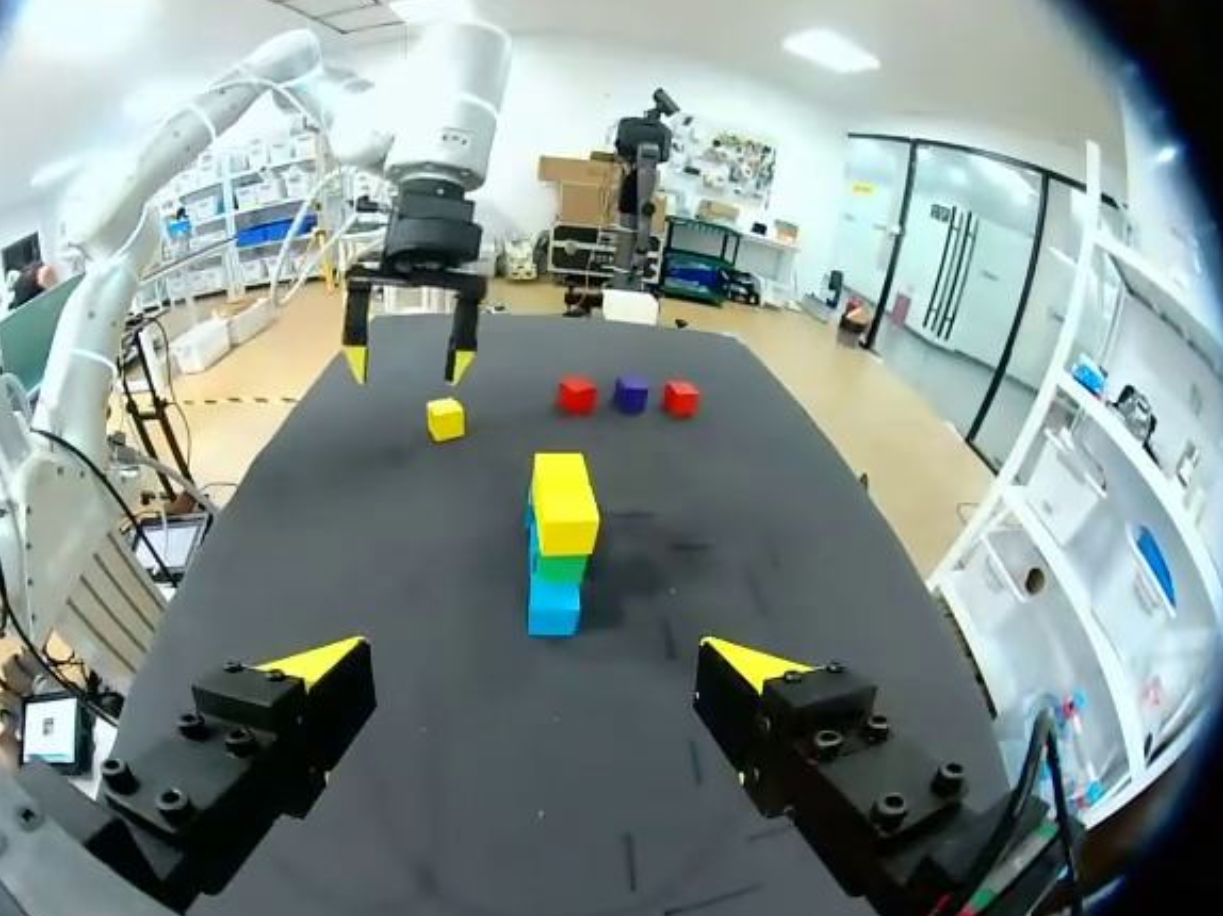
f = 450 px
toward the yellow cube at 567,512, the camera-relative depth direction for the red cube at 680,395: closer
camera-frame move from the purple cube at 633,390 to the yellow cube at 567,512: 3 inches left, 5 inches down and 10 inches back
